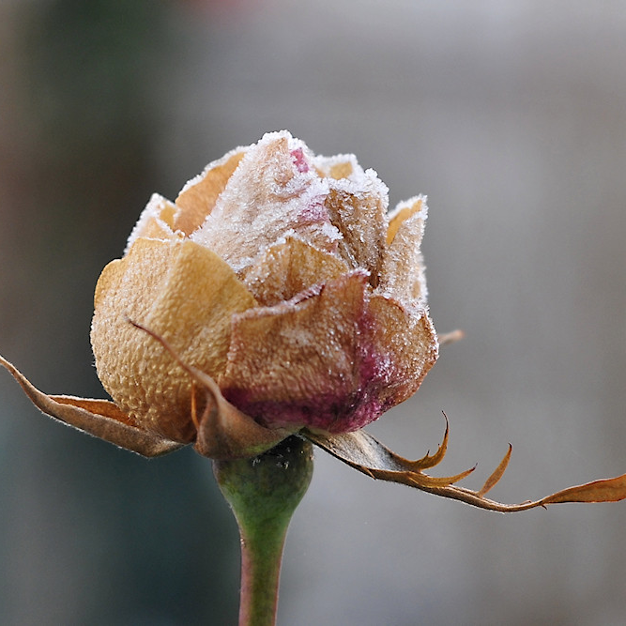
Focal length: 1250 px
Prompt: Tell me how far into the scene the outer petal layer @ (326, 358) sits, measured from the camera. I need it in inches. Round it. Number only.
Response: 4

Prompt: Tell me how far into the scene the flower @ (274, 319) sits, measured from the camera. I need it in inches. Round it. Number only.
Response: 4

